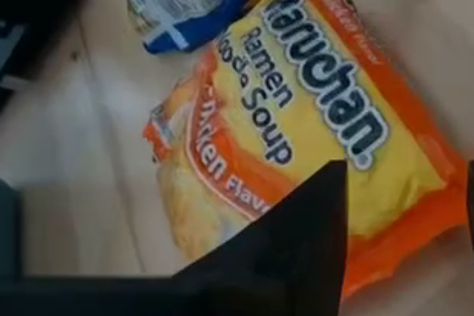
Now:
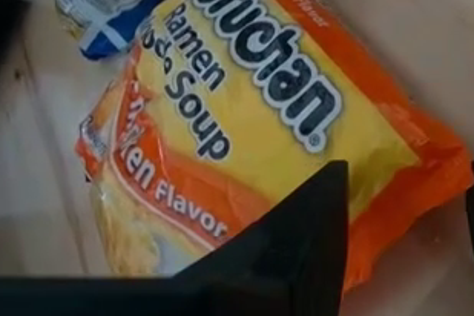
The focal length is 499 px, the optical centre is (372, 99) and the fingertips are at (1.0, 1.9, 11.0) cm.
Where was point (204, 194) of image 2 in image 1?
[267, 190]
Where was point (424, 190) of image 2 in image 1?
[447, 211]
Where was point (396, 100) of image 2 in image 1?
[431, 134]
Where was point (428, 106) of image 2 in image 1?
[455, 140]
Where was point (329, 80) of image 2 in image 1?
[378, 112]
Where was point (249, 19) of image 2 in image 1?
[315, 50]
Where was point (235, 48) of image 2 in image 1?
[302, 73]
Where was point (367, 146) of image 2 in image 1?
[405, 169]
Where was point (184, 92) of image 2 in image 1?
[257, 105]
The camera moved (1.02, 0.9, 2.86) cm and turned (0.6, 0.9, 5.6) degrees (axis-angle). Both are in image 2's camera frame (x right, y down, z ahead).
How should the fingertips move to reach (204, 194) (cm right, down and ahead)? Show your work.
In image 1: (267, 190)
Lens distortion: small
Without the rotation = (267, 190) rotated by (-0.6, -0.9, -5.6) degrees = (268, 206)
Shift in x = 268 − 204 = 64 px
Pixels from centre = 268 − 372 = -104 px
Depth = (focal length × move right − pixels from centre × move ahead) ÷ shift = (499 × 1.02 − (-104) × 2.86) ÷ 64 = (508.98 − (-297.44)) ÷ 64 = 806.42 ÷ 64 = 12.6 cm
Right of the camera = (x − centre x) × depth ÷ focal length = (204 − 372) × 12.6 ÷ 499 = -4.2 cm
Down from the camera = (y − centre y) × depth ÷ focal length = (194 − 99) × 12.6 ÷ 499 = 2.4 cm
Offset = (right, down, depth) − fingertips = (-4.2, 2.4, 12.6) − (1.0, 1.9, 11.0) = (-5.2, 0.5, 1.6) cm
Between the fingers? no
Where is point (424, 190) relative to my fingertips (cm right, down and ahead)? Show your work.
In image 1: (447, 211)
Lens distortion: small
Without the rotation = (447, 211) rotated by (-0.6, -0.9, -5.6) degrees = (450, 209)
Shift in x = 450 − 424 = 26 px
Pixels from centre = 450 − 372 = 78 px
Depth = (focal length × move right − pixels from centre × move ahead) ÷ shift = (499 × 1.02 − 78 × 2.86) ÷ 26 = (508.98 − 223.08) ÷ 26 = 285.9 ÷ 26 = 11.0 cm
Right of the camera = (x − centre x) × depth ÷ focal length = (424 − 372) × 11.0 ÷ 499 = 1.1 cm
Down from the camera = (y − centre y) × depth ÷ focal length = (190 − 99) × 11.0 ÷ 499 = 2.0 cm
Offset = (right, down, depth) − fingertips = (1.1, 2.0, 11.0) − (1.0, 1.9, 11.0) = (0.1, 0.1, 0.0) cm
Between the fingers? yes
